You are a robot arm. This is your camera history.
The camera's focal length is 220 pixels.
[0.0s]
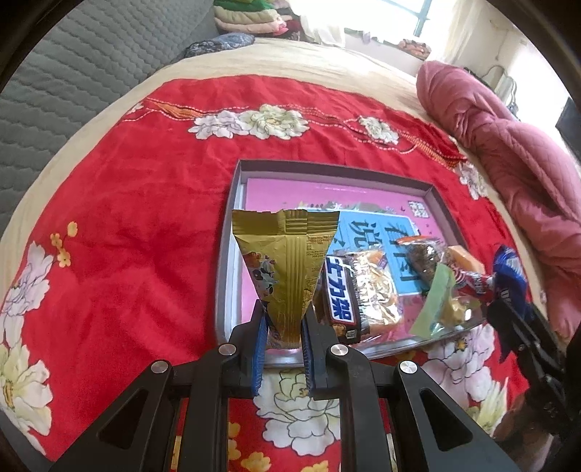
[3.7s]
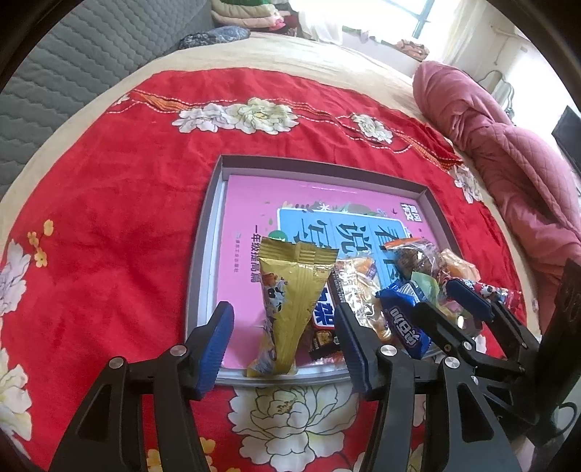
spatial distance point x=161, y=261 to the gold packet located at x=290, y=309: 5 in.
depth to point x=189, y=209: 8 in.
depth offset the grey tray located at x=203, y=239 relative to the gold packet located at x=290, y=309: 3 in.
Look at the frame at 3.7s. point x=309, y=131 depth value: 13 in.
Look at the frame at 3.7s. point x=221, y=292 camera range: 7 in.
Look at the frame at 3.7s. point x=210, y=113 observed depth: 12 in.
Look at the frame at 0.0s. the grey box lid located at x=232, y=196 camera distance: 9 in.
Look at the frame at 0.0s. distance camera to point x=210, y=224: 9 in.
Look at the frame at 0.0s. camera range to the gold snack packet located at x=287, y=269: 3 in.
